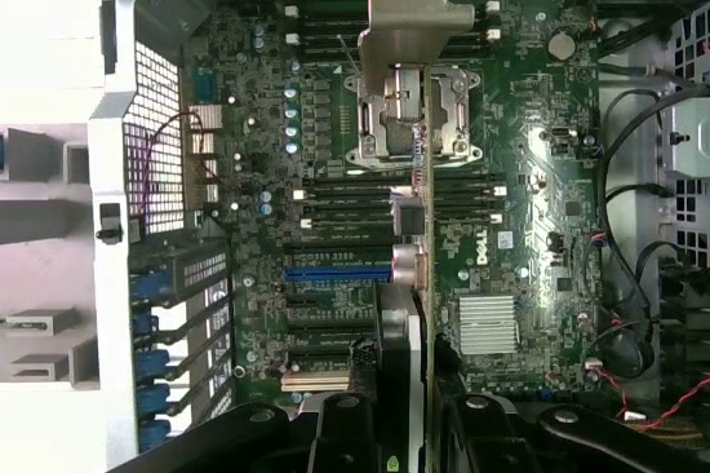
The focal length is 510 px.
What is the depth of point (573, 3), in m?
0.381
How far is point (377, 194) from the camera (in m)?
0.386
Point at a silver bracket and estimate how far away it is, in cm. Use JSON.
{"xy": [413, 18], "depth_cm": 12.0}
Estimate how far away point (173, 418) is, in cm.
28.6
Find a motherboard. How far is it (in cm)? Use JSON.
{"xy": [310, 163], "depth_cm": 38.6}
